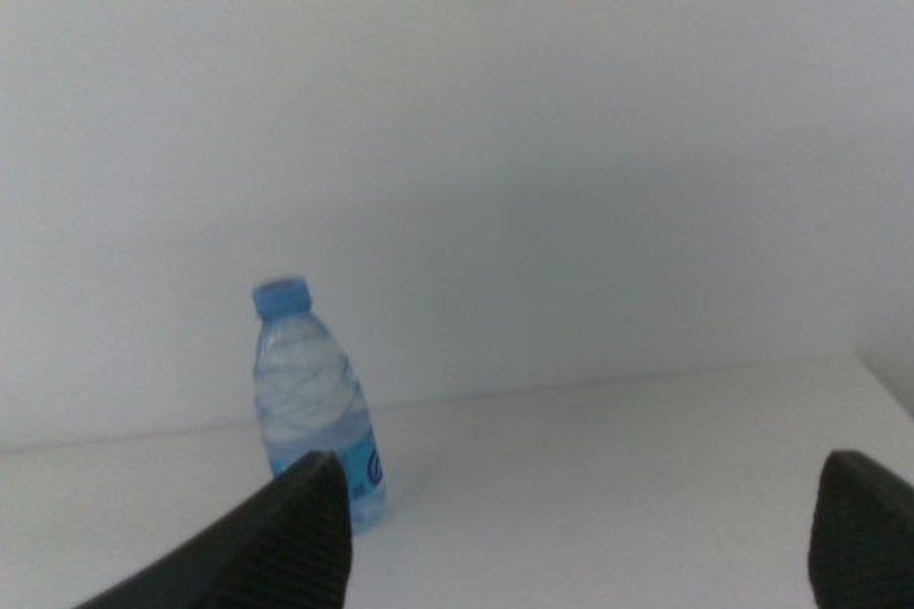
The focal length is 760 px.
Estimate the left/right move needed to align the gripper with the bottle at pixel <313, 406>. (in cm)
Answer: left 14.4 centimeters
